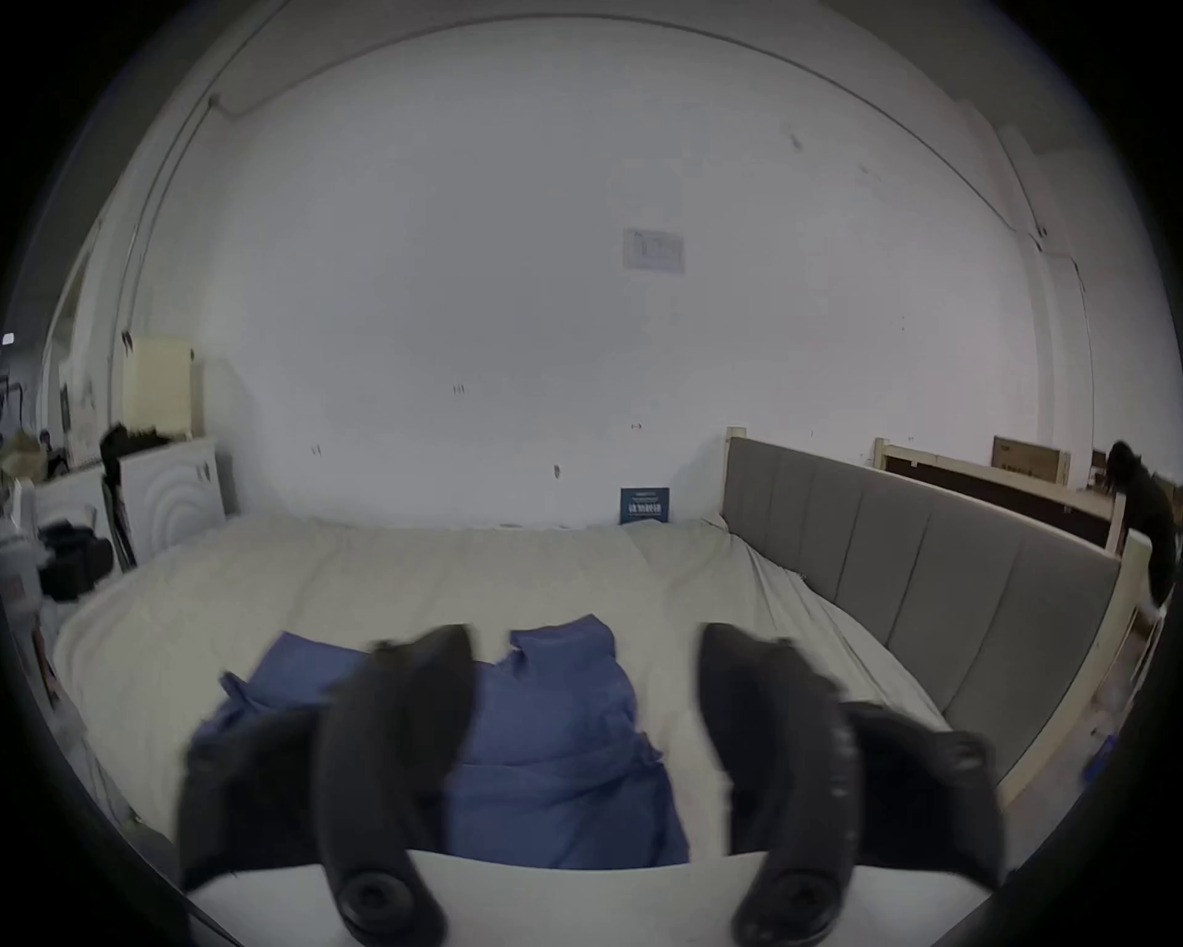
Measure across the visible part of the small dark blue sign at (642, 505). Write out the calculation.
Physical span ≈ 17.4 cm
Edges: (620, 506), (668, 504)
Span in the image = √((668 − 620)² + (506 − 504)²) = 48 px
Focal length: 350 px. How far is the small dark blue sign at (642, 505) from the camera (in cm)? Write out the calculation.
Depth = focal length × physical span ÷ span in the image = 350 × 17.4 ÷ 48 = 126.9 cm
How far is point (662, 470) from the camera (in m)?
1.204
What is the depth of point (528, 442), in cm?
115.4
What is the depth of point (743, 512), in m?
0.973
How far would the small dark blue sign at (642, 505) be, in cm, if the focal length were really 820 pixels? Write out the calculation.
Depth = focal length × physical span ÷ span in the image = 820 × 17.4 ÷ 48 = 297.2 cm
